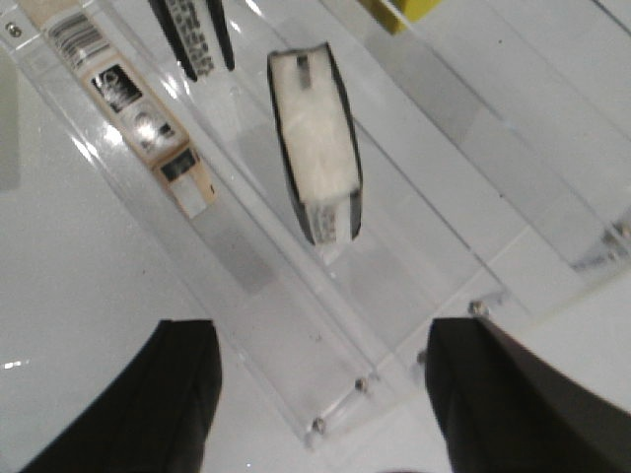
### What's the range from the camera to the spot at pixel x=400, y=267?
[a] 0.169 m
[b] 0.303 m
[b] 0.303 m

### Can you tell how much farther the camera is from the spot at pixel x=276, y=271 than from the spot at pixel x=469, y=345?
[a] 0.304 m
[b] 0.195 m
[b] 0.195 m

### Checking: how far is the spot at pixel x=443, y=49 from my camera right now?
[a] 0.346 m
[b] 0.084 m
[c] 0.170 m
[a] 0.346 m

